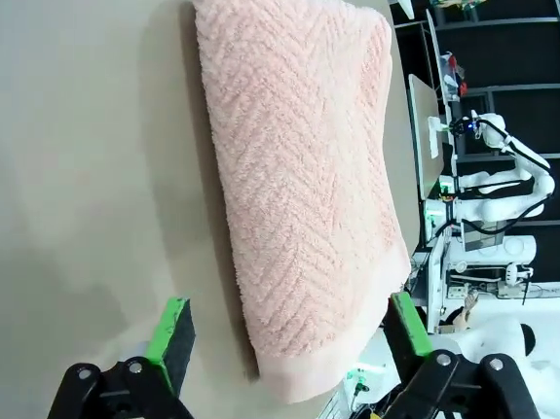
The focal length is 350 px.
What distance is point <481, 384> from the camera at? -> 0.087 metres.
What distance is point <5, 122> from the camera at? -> 0.101 metres.
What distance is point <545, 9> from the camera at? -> 3.010 metres.
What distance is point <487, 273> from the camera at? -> 3.910 metres.
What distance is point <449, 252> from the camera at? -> 2.442 metres.
